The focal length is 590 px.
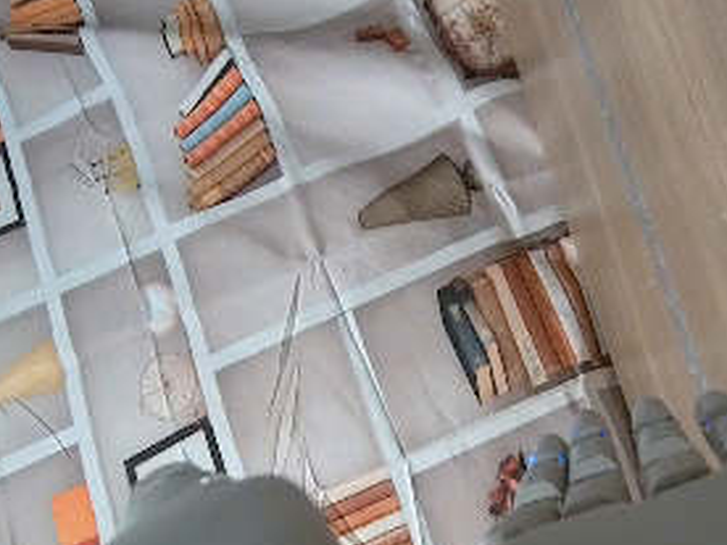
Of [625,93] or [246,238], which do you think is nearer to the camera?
[625,93]

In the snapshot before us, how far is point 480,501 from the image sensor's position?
1.724ft

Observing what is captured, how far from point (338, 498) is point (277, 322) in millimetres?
185

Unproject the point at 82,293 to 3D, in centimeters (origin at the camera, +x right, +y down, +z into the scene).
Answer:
(-29.8, 2.9, 74.6)

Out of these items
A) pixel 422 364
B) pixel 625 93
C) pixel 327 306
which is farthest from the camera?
pixel 327 306

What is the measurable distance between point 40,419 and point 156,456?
0.143m

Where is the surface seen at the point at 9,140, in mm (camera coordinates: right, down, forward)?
(-406, -135, 852)

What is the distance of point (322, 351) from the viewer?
630mm

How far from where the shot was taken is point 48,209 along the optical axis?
80.0 centimetres

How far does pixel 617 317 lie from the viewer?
1.514 feet

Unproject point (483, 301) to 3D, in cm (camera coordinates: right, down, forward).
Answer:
(12.3, 2.7, 58.8)

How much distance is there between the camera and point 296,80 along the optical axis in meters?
0.746

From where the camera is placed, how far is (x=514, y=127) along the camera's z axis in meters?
0.650

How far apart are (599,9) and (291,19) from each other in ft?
1.746

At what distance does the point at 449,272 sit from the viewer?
61.4 centimetres

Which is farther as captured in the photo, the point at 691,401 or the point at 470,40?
the point at 470,40

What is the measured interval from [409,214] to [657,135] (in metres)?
0.391

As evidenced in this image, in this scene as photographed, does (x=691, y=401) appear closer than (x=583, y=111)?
Yes

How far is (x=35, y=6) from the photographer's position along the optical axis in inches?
35.95

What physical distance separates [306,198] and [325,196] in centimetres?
2.1

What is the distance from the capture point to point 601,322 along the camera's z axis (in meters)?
0.533

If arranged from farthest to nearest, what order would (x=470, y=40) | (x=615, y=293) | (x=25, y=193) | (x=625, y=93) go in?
(x=25, y=193) → (x=470, y=40) → (x=615, y=293) → (x=625, y=93)

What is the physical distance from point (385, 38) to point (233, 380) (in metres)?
0.397
